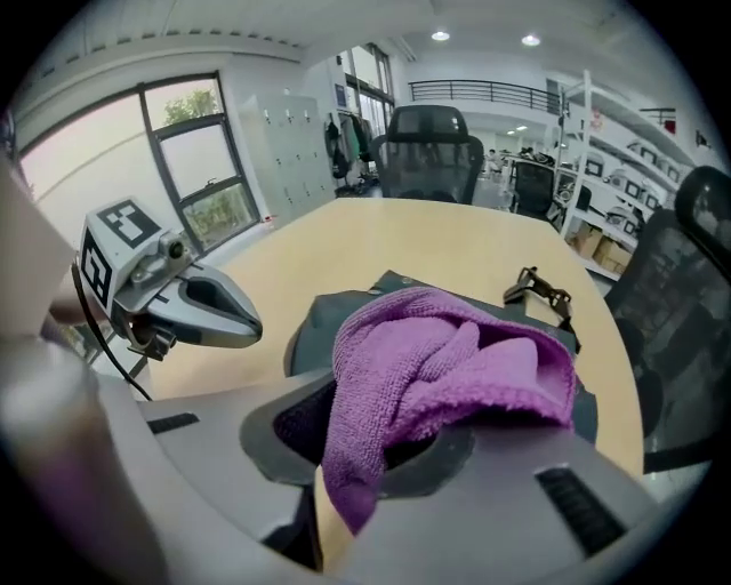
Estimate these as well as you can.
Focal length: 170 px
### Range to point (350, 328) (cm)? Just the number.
9.5

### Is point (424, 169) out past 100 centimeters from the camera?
No.

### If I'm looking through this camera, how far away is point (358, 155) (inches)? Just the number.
100.1

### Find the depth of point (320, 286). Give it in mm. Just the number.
325

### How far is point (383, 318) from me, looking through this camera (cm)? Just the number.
9.3

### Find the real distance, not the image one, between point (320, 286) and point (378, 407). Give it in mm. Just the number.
282

